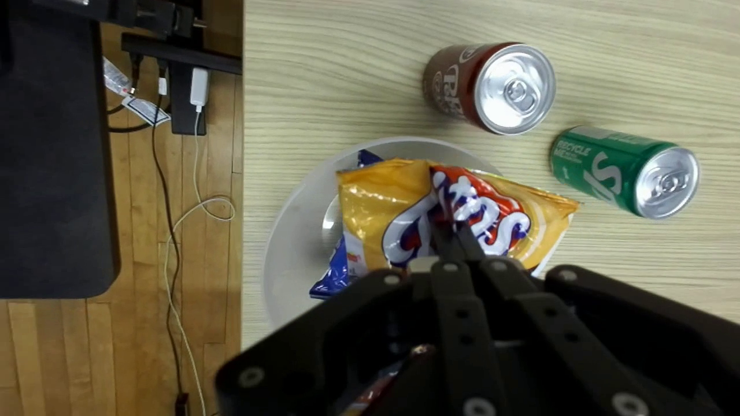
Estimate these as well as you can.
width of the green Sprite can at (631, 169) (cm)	5.6
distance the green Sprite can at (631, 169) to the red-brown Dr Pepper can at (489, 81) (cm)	13.3
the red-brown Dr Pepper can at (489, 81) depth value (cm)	25.2
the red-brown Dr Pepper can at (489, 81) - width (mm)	53
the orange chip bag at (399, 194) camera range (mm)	174
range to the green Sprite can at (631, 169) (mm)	301
